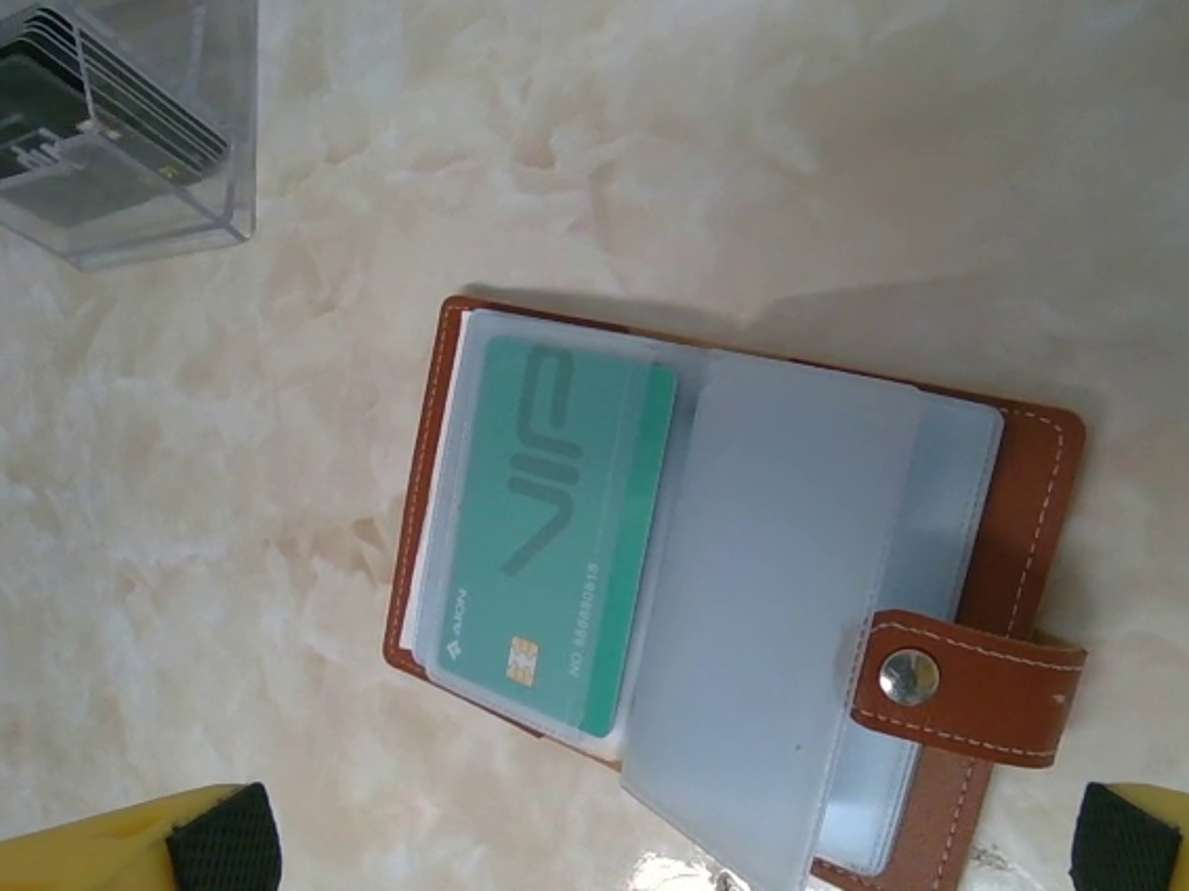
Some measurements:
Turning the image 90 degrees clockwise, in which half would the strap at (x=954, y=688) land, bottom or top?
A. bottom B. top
A

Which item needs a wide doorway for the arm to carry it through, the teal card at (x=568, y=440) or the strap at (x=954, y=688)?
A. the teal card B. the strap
A

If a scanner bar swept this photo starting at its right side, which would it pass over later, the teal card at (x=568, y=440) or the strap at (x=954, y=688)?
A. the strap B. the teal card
B

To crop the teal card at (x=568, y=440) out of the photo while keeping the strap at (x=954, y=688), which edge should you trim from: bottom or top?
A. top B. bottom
A

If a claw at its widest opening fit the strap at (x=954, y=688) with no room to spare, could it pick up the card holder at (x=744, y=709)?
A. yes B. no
B

